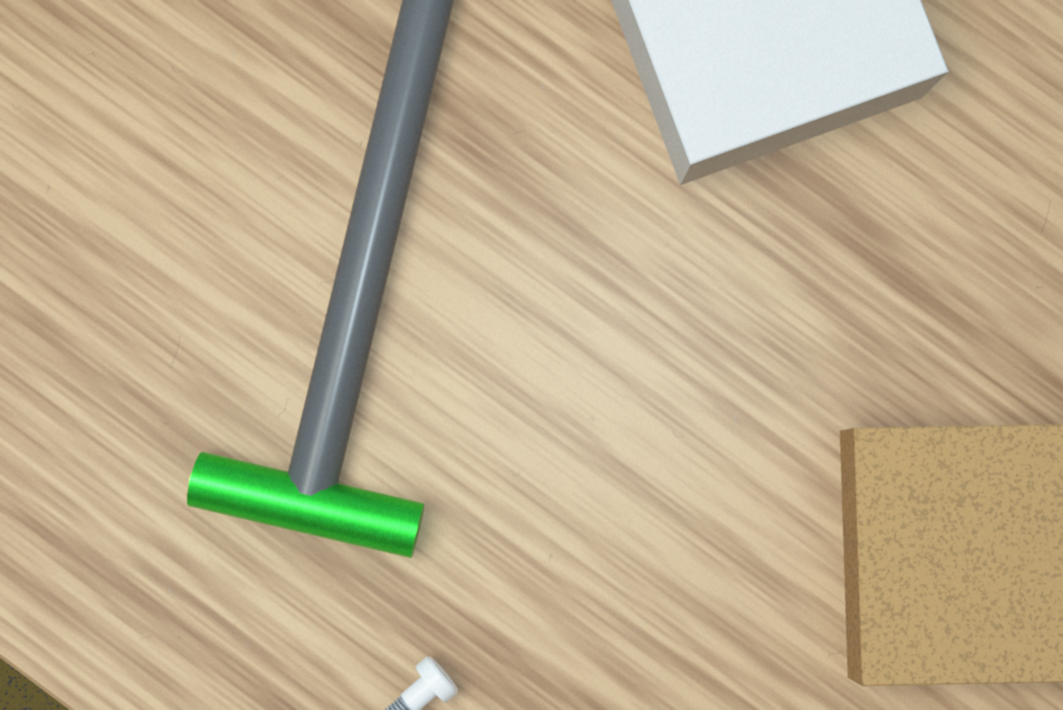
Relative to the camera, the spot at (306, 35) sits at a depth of 88 cm.
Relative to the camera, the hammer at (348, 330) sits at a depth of 84 cm.
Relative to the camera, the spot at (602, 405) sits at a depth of 86 cm.
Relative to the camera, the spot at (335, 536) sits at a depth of 84 cm.
